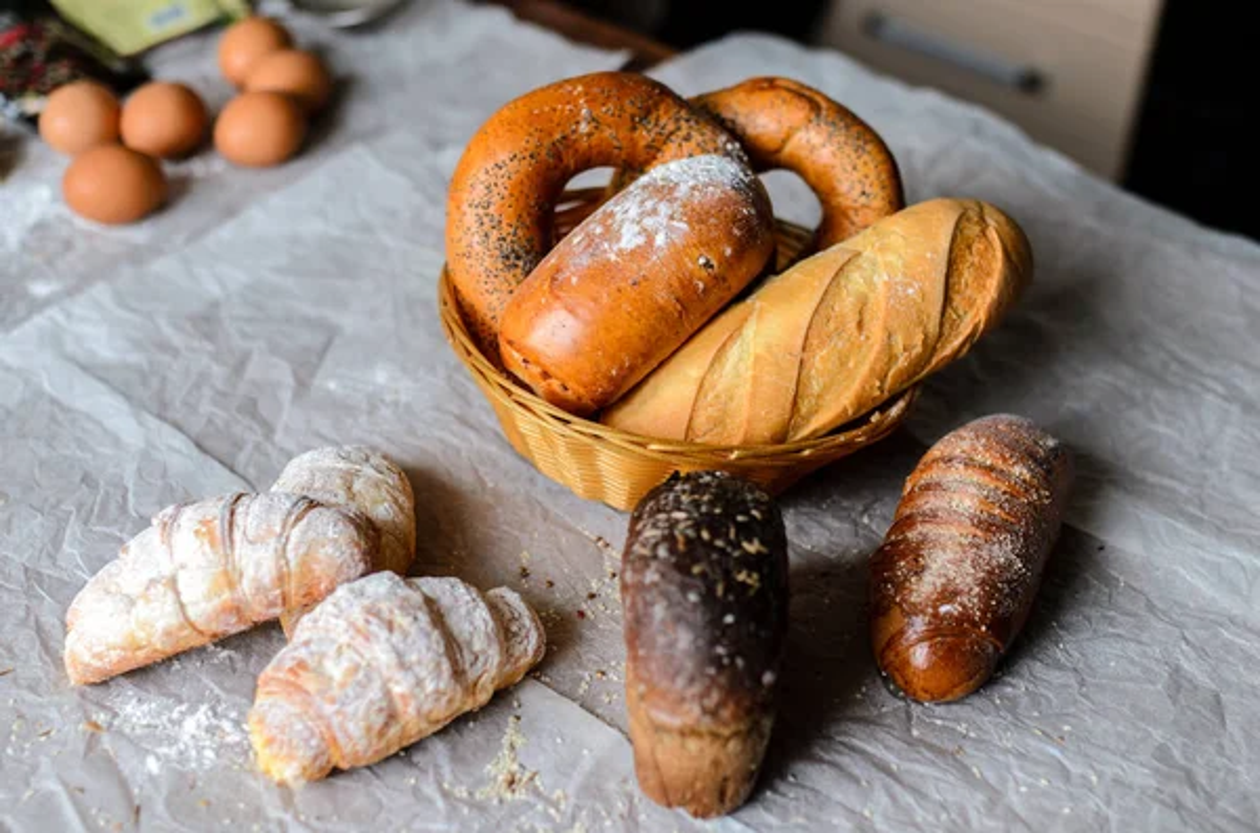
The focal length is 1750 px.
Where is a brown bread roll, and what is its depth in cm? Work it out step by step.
Position in the image: (838, 330)
Edge pixels: (628, 431), (1023, 238)
Span in pixels = sqrt((1023 - 628)^2 + (431 - 238)^2) = 440 px
True span ≈ 18.5 cm
Distance from the camera = focal length * true span / span in pixels = 1750 * 18.5 / 440 = 73.6 cm
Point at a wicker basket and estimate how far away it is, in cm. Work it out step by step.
Position in the image: (635, 454)
Edge pixels: (479, 387), (883, 437)
Span in pixels = sqrt((883 - 479)^2 + (437 - 387)^2) = 407 px
True span ≈ 17.1 cm
Distance from the camera = focal length * true span / span in pixels = 1750 * 17.1 / 407 = 73.5 cm
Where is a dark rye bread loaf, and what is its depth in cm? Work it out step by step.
Position in the image: (702, 636)
Edge pixels: (694, 813), (710, 473)
Span in pixels = sqrt((710 - 694)^2 + (813 - 473)^2) = 340 px
True span ≈ 12.5 cm
Distance from the camera = focal length * true span / span in pixels = 1750 * 12.5 / 340 = 64.3 cm
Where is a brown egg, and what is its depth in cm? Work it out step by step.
Position in the image: (114, 185)
Edge pixels: (61, 183), (164, 185)
Span in pixels = sqrt((164 - 61)^2 + (185 - 183)^2) = 103 px
True span ≈ 5.5 cm
Distance from the camera = focal length * true span / span in pixels = 1750 * 5.5 / 103 = 93.4 cm
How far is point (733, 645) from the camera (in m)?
0.639
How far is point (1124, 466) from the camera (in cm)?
83.1
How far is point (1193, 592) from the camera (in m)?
0.767
